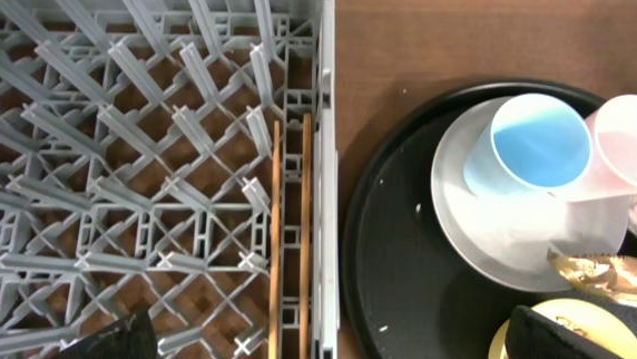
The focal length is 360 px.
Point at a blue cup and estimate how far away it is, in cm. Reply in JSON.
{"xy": [529, 155], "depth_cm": 30.4}
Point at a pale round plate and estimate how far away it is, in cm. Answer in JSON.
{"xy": [502, 231], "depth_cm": 34.1}
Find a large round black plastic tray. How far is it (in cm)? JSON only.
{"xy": [428, 310], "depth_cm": 32.2}
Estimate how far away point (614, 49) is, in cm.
40.4
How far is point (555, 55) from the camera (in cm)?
39.8
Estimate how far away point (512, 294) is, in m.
0.330
